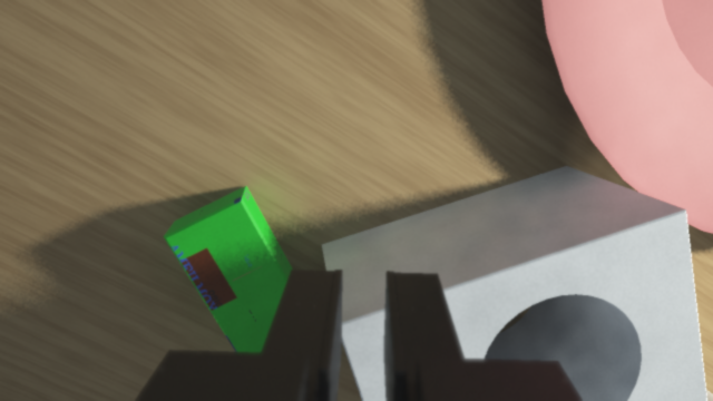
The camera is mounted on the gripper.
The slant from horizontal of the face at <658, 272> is 0 deg.
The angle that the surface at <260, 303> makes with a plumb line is 90 deg.
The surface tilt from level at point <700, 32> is 0 deg.
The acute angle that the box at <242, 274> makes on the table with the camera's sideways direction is 65 deg.
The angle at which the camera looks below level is 74 deg.
